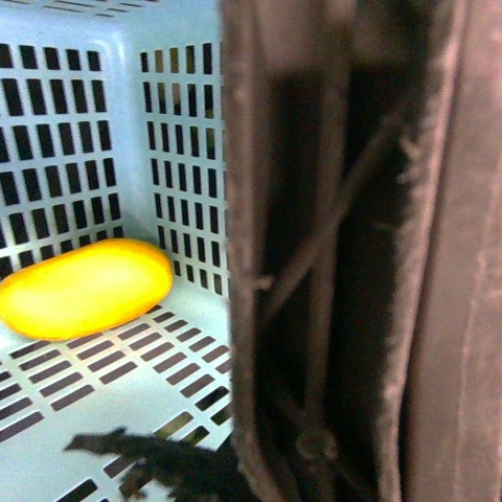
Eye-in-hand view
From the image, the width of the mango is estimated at 2.3 inches.
